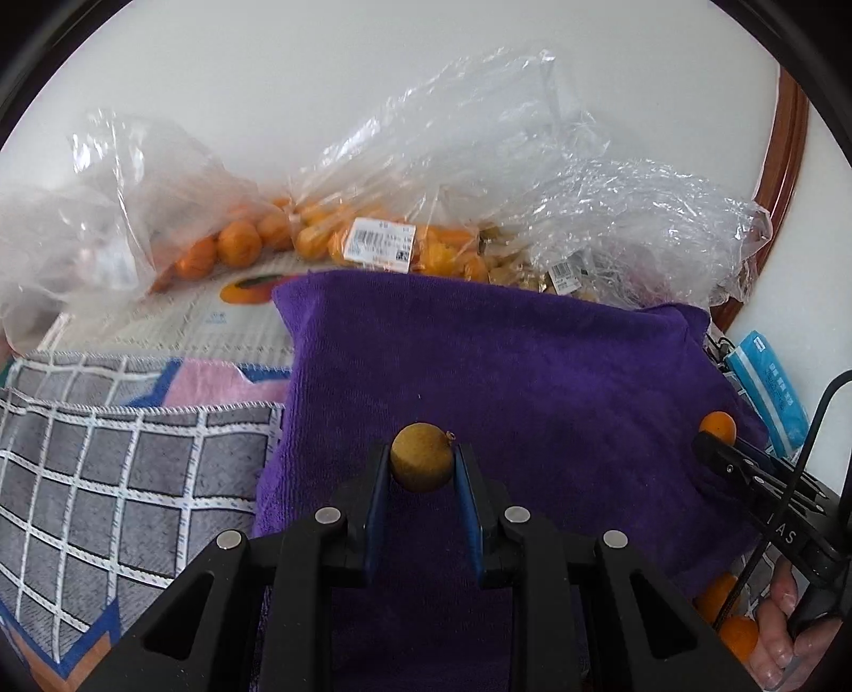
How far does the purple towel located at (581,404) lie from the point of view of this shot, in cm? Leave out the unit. 19.1
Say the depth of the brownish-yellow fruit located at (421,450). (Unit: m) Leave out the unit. 0.108
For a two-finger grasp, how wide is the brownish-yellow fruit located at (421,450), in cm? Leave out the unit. 2.1
